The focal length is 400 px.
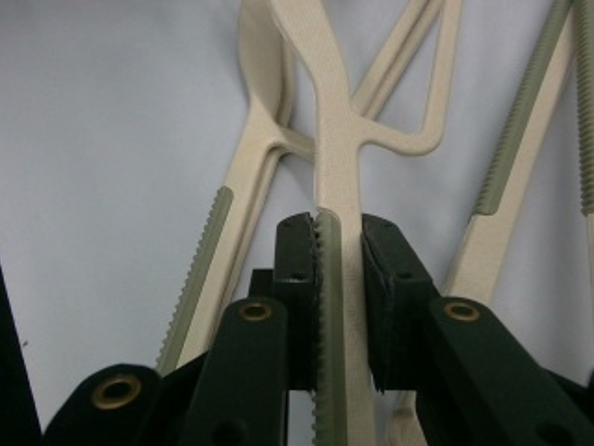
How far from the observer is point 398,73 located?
0.504 feet

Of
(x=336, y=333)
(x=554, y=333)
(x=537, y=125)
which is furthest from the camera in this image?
(x=537, y=125)

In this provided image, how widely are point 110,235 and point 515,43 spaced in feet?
0.55

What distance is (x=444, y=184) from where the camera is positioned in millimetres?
136

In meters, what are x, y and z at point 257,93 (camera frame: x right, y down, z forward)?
(-0.015, -0.048, 0.148)

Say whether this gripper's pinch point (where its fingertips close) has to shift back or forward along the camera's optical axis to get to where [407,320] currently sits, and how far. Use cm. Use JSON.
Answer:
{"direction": "back", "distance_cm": 4.3}

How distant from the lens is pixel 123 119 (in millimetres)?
154

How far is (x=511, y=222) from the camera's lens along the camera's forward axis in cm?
12.2

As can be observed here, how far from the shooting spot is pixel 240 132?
149 millimetres

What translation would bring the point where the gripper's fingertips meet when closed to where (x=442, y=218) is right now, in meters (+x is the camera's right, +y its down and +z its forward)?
(0.039, -0.010, 0.019)

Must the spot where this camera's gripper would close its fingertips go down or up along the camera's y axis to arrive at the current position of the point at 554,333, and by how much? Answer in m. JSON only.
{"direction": "down", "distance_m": 0.024}

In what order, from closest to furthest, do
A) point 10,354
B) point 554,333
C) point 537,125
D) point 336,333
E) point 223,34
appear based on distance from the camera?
point 336,333 → point 554,333 → point 537,125 → point 223,34 → point 10,354

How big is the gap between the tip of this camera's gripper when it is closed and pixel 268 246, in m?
0.03

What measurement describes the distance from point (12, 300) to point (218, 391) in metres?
0.11

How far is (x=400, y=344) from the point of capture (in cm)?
6.9

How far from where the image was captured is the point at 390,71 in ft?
0.51

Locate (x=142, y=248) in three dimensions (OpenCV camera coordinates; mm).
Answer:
(-51, 8, 133)

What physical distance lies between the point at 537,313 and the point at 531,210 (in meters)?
0.03

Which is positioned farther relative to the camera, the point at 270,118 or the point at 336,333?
the point at 270,118

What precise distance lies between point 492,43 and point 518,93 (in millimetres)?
29

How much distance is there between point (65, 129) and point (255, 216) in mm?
86

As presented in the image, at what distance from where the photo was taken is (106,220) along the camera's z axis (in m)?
0.14

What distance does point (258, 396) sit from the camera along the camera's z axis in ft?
0.17

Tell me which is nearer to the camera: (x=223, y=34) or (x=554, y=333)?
(x=554, y=333)

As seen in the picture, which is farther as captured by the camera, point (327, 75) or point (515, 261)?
point (515, 261)

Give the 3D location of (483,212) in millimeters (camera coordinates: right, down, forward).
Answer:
(57, -3, 122)

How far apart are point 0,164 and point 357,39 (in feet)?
0.48
